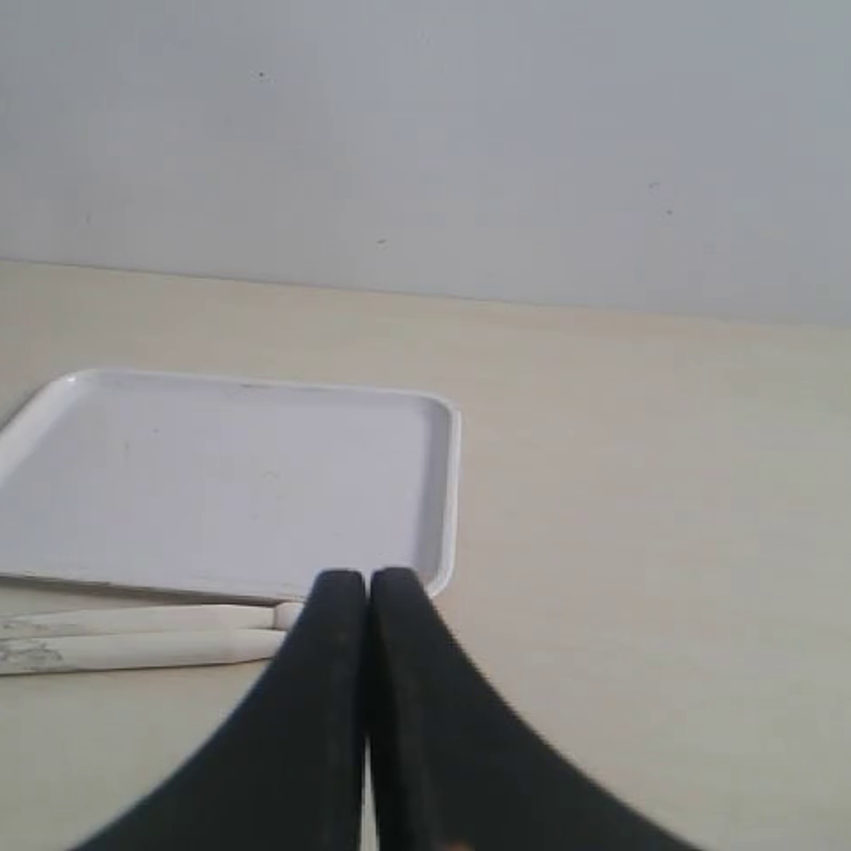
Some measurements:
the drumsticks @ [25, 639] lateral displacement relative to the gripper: 14.2 centimeters left
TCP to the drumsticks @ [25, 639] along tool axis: 21.7 centimeters
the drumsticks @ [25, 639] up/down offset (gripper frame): 15.7 centimeters down
